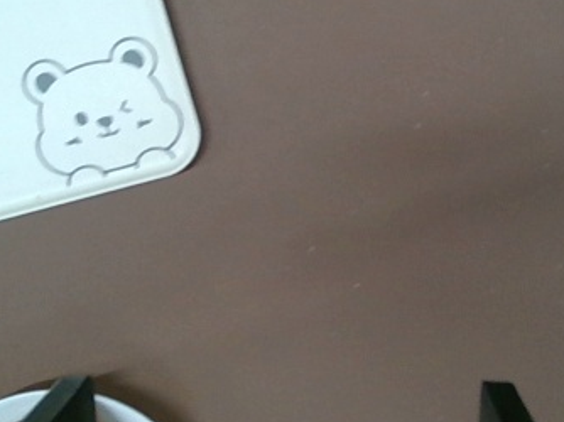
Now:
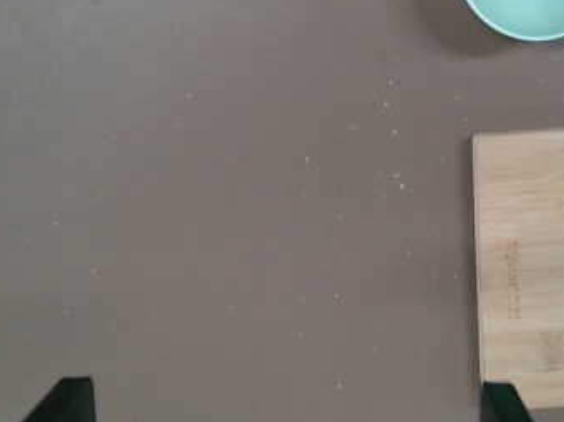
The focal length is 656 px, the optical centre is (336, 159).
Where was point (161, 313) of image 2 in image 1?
[428, 311]
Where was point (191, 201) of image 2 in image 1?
[442, 196]
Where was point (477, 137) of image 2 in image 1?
out of view
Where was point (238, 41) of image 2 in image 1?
[465, 31]
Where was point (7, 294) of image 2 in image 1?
[275, 328]
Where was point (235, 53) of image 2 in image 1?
[463, 43]
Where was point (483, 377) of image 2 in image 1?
out of view
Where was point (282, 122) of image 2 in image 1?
[517, 100]
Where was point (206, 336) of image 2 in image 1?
[474, 324]
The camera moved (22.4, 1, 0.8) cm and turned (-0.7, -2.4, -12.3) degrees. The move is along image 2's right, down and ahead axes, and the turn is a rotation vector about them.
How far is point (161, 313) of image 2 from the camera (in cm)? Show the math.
In image 1: (428, 311)
Lens distortion: small
Without the rotation = (428, 311) rotated by (0.7, 2.4, 12.3) degrees = (422, 323)
Parallax in x = 422 - 161 = 261 px
Pixels from centre = 422 - 336 = 86 px
Depth = (focal length * move right - pixels from centre * move ahead) / parallax = (656 * 22.4 - 86 * 0.8) / 261 = (14694.4 - 68.8) / 261 = 14625.6 / 261 = 56.0 cm
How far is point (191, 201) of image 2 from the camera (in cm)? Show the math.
In image 1: (442, 196)
Lens distortion: small
Without the rotation = (442, 196) rotated by (0.7, 2.4, 12.3) degrees = (461, 213)
Parallax in x = 461 - 191 = 270 px
Pixels from centre = 461 - 336 = 125 px
Depth = (focal length * move right - pixels from centre * move ahead) / parallax = (656 * 22.4 - 125 * 0.8) / 270 = (14694.4 - 100) / 270 = 14594.4 / 270 = 54.1 cm
